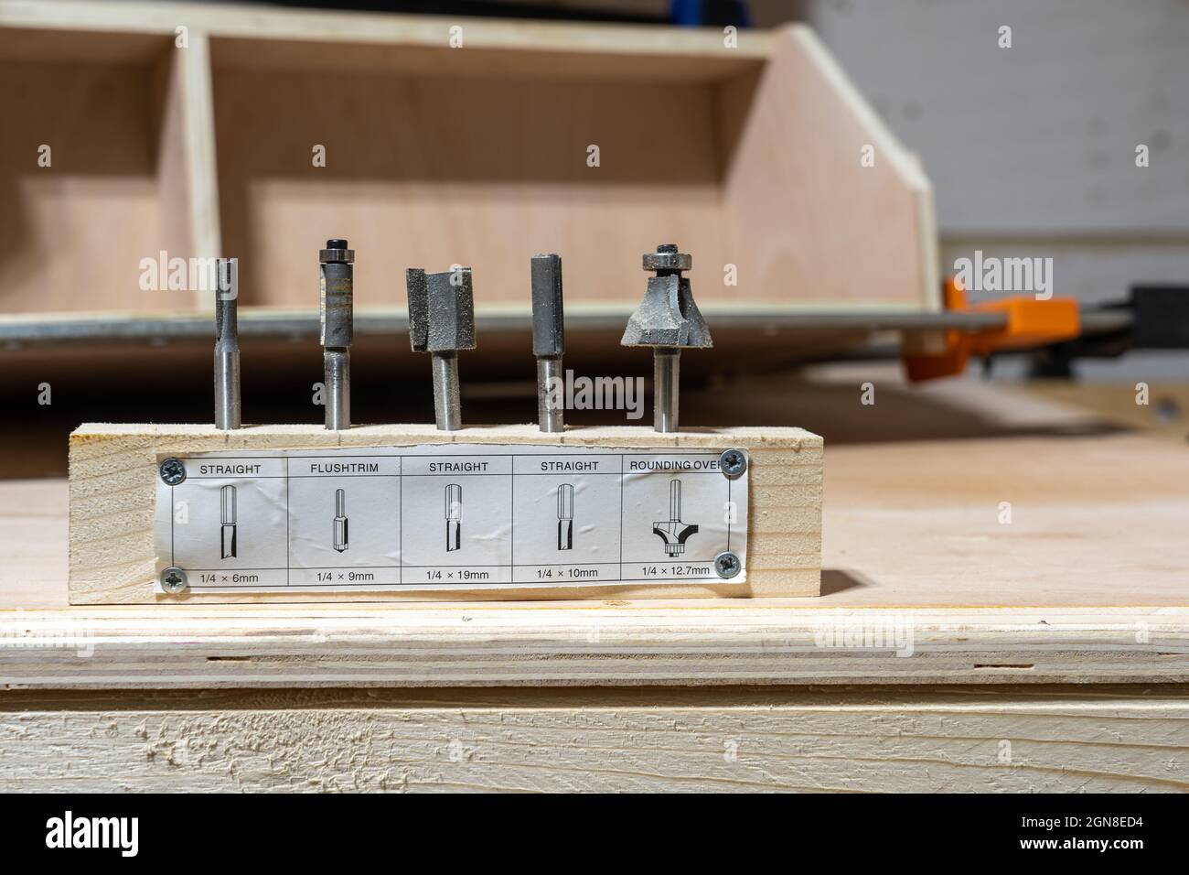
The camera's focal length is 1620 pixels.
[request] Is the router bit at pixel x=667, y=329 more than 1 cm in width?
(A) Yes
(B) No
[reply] A
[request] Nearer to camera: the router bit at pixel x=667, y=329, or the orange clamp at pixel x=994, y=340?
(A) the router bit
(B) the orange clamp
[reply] A
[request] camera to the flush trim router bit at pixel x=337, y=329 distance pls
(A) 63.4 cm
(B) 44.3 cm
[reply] B
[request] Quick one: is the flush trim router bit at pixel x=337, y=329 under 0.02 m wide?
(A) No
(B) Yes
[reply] B
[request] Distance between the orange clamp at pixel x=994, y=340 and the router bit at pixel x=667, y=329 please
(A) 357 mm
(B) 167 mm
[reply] A
